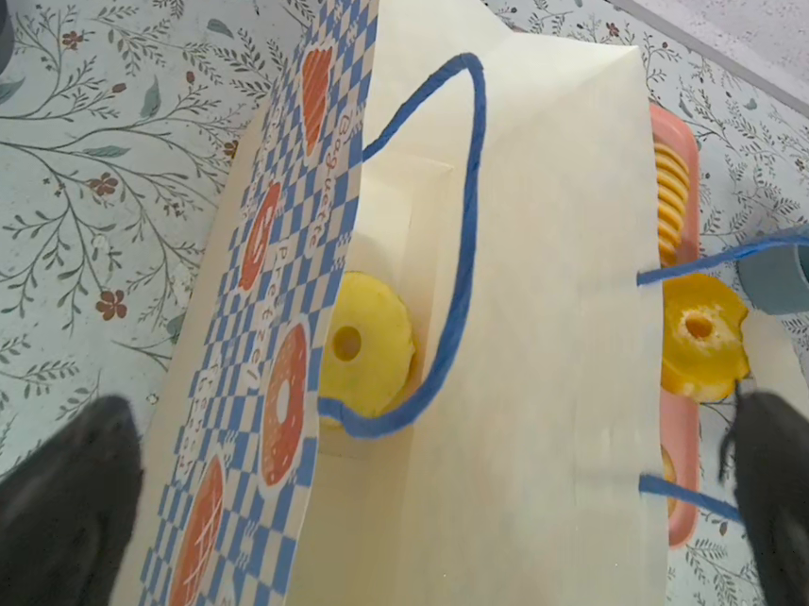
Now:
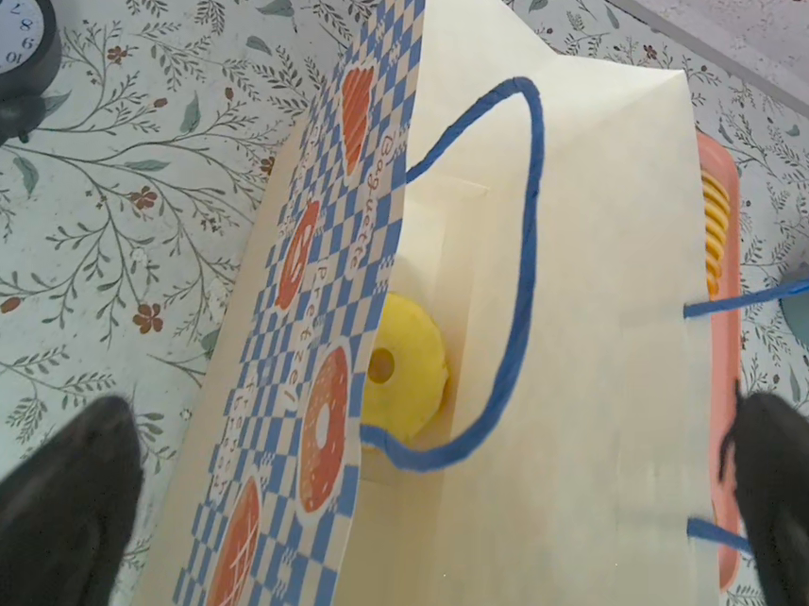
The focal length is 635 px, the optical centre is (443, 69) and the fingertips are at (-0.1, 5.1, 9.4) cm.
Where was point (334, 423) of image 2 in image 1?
[294, 398]
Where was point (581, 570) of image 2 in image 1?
[540, 532]
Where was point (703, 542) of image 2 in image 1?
[654, 496]
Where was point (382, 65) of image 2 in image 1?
[340, 45]
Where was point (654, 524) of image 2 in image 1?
[609, 483]
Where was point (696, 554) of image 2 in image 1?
[647, 509]
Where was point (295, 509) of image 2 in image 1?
[258, 483]
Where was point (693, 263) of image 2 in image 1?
[645, 232]
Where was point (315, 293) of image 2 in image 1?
[276, 272]
